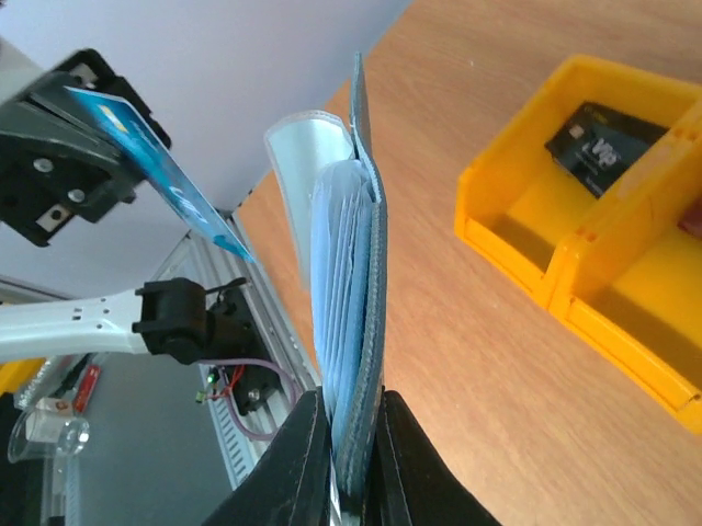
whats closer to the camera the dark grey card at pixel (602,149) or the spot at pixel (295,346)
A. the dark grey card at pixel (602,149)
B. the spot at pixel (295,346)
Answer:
A
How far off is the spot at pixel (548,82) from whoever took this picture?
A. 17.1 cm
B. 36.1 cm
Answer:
B
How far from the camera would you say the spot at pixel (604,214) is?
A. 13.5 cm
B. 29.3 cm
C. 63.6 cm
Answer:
B
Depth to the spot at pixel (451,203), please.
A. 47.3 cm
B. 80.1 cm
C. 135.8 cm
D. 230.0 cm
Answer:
A
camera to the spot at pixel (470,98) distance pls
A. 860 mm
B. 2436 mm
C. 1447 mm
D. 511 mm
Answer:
D
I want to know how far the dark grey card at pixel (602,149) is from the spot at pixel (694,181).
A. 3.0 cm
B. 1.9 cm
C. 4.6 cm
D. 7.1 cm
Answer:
D
